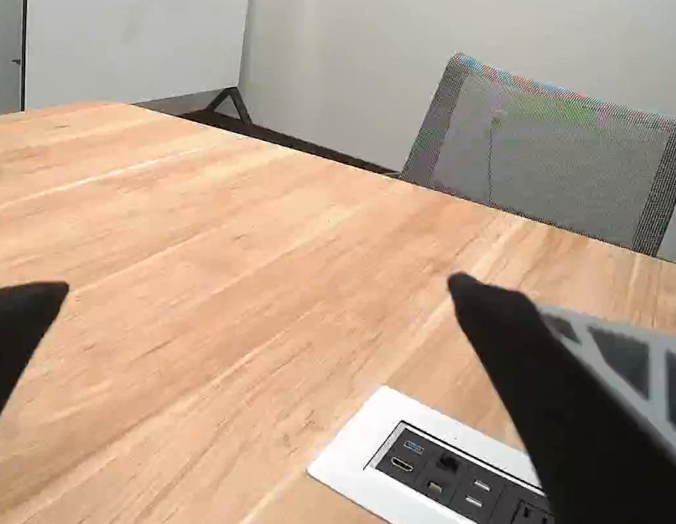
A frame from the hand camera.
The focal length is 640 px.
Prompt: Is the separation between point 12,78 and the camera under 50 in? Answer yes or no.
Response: no

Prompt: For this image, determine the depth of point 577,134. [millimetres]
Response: 1030 mm

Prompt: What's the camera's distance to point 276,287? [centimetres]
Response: 64.8 cm

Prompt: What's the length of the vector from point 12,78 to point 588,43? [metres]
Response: 2.225 m

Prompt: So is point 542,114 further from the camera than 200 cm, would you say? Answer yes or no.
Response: no

